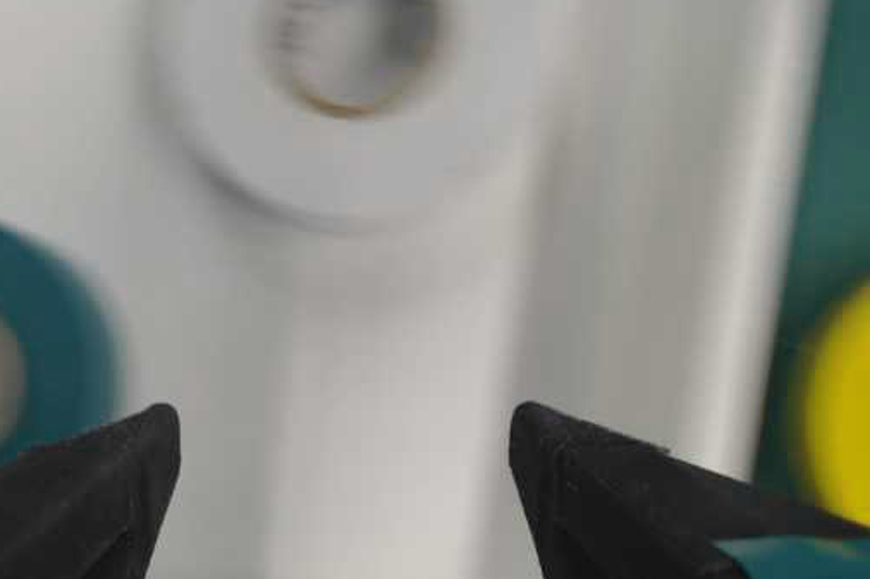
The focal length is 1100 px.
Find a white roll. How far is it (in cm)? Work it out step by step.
Location: (367, 148)
Edges: (174, 106), (532, 106)
Size in the image = 532 − 174 = 358 px
Real size ≈ 7.2 cm
Distance = focal length × real size ÷ size in the image = 1100 × 7.2 ÷ 358 = 22.1 cm
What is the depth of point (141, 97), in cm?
23.8
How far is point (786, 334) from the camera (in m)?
0.22
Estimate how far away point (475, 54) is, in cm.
21.5
